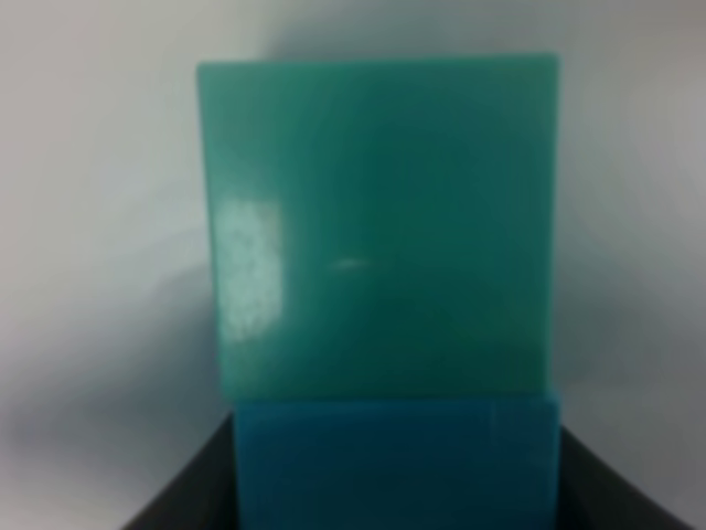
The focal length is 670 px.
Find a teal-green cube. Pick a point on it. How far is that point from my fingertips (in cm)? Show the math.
Where the fingertips would meet: pixel (369, 433), depth ~ 12.0 cm
Teal-green cube: pixel (381, 190), depth ~ 8.2 cm
Ahead = object depth - fingertip depth = 8.2 - 12.0 = -3.8 cm
Right of the fingertips ~ 0.1 cm
Down from the fingertips ~ -3.9 cm
Total distance = sqrt(ahead**2 + right**2 + down**2) = sqrt((-3.8)**2 + 0.1**2 + (-3.9)**2) = 5.4 cm
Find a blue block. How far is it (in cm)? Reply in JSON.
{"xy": [467, 464], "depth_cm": 8.8}
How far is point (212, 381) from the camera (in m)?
0.123
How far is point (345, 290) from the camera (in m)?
0.085
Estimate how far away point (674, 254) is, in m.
0.122
